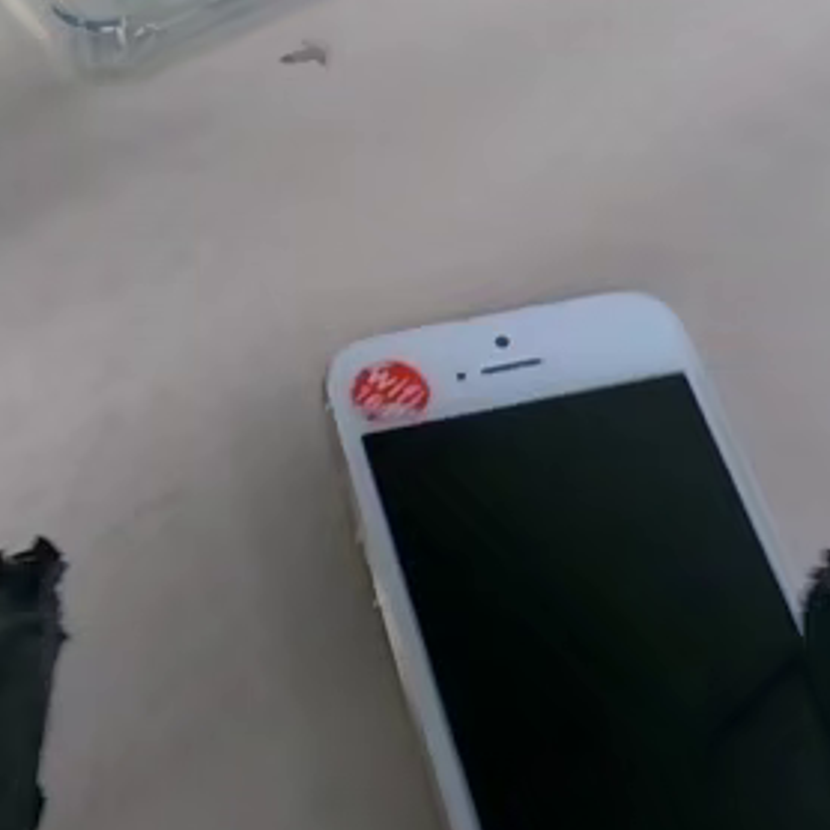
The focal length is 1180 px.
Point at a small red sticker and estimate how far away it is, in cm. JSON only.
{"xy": [389, 389], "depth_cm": 17.1}
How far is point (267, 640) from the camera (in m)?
0.157
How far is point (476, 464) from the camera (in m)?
0.164
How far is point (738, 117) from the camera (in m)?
0.204
